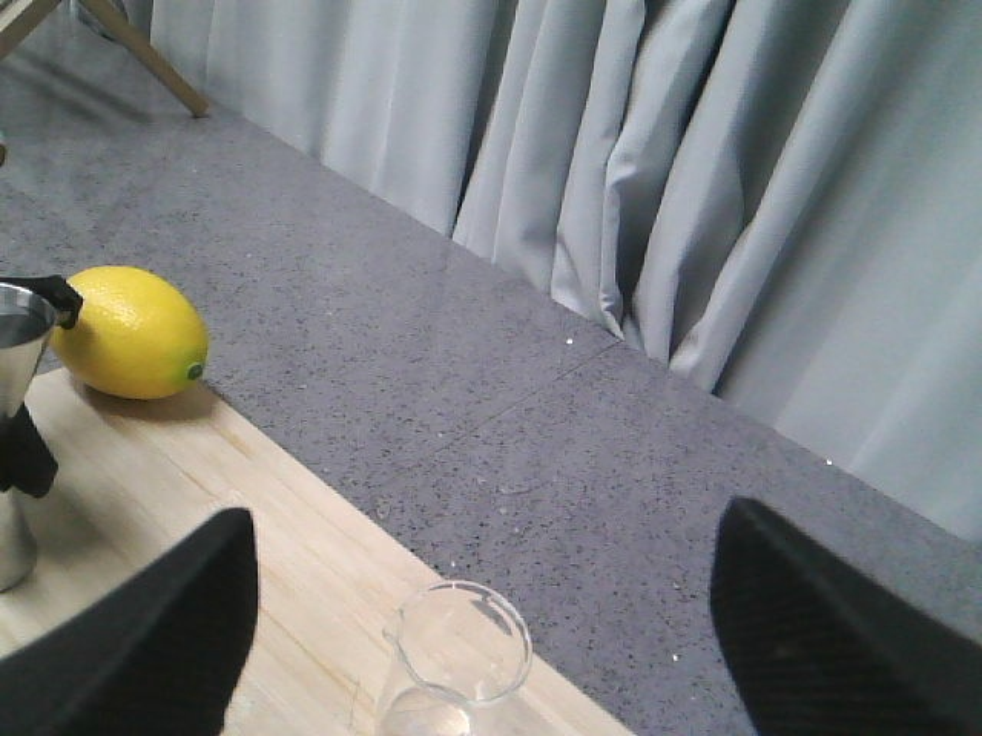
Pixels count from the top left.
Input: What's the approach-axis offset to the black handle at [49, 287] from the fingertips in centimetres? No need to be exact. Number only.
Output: 20
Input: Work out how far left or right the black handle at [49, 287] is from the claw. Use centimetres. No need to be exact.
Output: left: 18
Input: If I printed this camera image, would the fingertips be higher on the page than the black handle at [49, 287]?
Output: no
